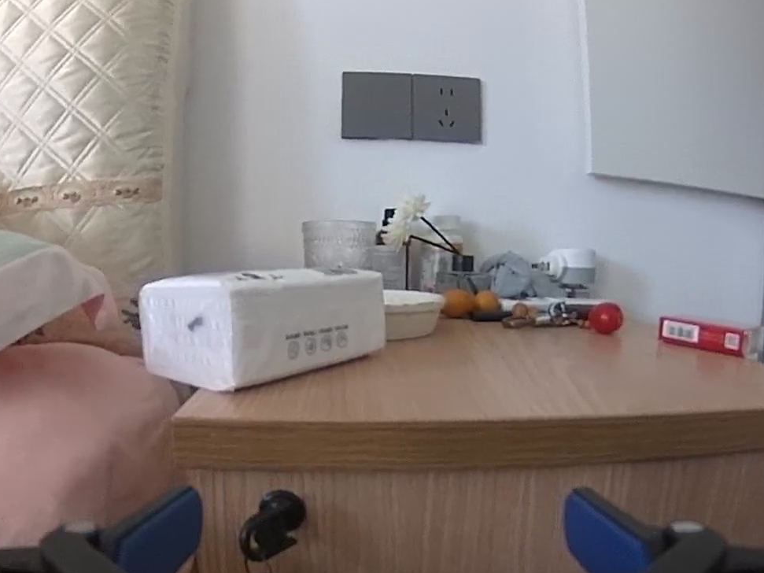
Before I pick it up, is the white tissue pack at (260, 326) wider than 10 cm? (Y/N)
N
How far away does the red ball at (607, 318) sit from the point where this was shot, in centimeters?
Close to 49.5 cm.
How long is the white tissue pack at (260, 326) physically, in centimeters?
It's 15.6 cm long.
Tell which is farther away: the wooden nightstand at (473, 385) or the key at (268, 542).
Farther: the wooden nightstand
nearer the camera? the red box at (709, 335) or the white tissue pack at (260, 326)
Going with the white tissue pack.
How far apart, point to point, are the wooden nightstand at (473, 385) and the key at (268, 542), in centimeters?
About 14.1 cm.
